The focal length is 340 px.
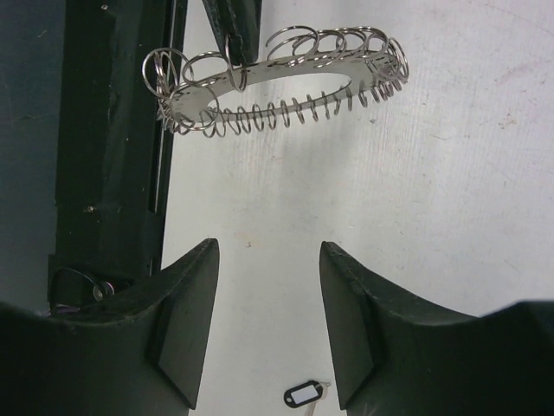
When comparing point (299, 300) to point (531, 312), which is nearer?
point (531, 312)

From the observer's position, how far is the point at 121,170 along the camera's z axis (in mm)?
417

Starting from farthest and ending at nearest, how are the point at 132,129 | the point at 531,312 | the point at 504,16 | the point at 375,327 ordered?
the point at 132,129
the point at 504,16
the point at 375,327
the point at 531,312

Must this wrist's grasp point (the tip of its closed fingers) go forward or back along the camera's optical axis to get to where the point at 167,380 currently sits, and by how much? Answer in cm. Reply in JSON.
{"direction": "back", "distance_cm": 7.0}

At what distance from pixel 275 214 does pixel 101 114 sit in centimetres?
24.8

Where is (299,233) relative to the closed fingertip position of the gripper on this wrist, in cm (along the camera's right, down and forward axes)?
(2.9, 1.1, 23.1)

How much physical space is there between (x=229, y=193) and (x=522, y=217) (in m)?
0.304

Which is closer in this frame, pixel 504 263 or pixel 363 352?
pixel 363 352

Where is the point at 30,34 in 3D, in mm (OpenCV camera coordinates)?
(-310, -219, 428)

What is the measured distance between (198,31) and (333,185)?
9.17 inches

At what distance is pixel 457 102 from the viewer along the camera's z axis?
0.338 metres

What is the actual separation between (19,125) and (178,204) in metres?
0.246

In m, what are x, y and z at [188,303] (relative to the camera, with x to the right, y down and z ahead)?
(-0.025, 0.028, 0.097)

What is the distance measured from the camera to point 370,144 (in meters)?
0.358

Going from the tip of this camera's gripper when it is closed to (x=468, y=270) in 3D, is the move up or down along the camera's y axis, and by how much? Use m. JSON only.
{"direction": "down", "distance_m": 0.047}

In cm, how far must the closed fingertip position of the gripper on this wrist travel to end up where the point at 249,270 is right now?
25.3

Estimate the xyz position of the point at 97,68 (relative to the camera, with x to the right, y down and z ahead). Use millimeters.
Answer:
(-217, -168, 412)

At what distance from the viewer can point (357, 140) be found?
36.0 cm

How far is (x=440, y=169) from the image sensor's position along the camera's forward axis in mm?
346

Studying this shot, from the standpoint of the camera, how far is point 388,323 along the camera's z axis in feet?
0.213

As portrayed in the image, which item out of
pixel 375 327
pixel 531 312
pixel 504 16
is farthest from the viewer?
pixel 504 16

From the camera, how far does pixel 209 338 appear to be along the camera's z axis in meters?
0.411

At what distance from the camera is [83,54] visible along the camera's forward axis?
41.4 centimetres

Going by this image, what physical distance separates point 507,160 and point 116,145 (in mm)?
433

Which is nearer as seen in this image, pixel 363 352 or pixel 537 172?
pixel 363 352

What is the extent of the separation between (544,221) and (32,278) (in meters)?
0.611

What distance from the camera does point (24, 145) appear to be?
0.443 m
